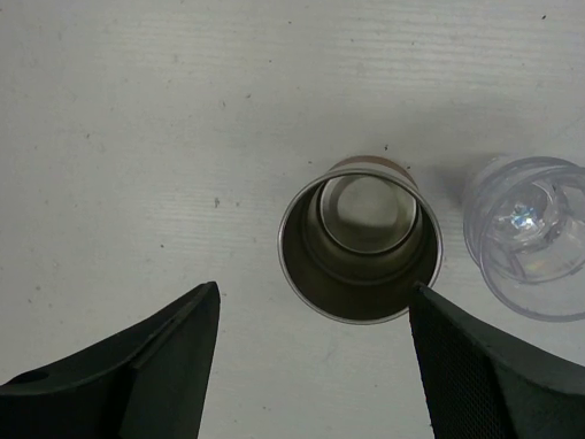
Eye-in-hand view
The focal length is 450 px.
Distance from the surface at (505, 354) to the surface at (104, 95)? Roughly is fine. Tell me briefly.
That's roughly 30 centimetres.
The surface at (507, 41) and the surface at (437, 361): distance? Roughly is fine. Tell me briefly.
Around 21 centimetres.
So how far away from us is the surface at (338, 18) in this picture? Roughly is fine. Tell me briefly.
Close to 26 centimetres.
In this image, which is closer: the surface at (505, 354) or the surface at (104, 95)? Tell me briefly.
The closer one is the surface at (505, 354).
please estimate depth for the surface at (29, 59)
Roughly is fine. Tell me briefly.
Maybe 31 centimetres.
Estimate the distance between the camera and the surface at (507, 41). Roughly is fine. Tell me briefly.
25 centimetres, roughly.
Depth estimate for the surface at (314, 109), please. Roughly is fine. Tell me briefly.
Maybe 28 centimetres.
